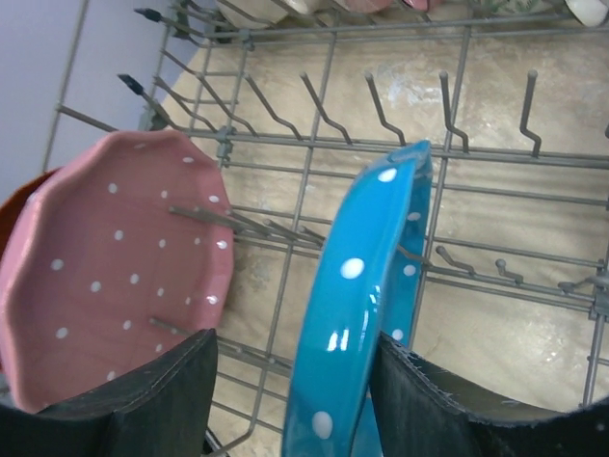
Q: Let me know the depth of the dish rack at (497, 158).
A: approximately 30.5 centimetres
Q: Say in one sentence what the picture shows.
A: A gripper's dark fingers are positioned around a dotted blue dish in a wire rack, next to a dotted pink dish.
Q: How far are the point at (377, 287) and the point at (278, 425) from each other?
A: approximately 29.5 centimetres
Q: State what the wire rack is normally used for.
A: Holding dishes while they dry
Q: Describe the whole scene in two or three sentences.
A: A grey wire rack stands on a pale, speckled surface, holding a pink dish and a blue dish, both with white dots. Two dark gripper fingers reach in from the bottom, on either side of the blue dish. More items are partly visible along the top edge, and something reddish-brown shows behind the pink dish.
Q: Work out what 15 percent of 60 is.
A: 9
Q: Compute the depth of the blue plate at (357, 276) in camera coordinates.
A: approximately 12.9 centimetres
Q: Pick the farther one: the point at (278, 425) or the point at (46, 248).
A: the point at (278, 425)
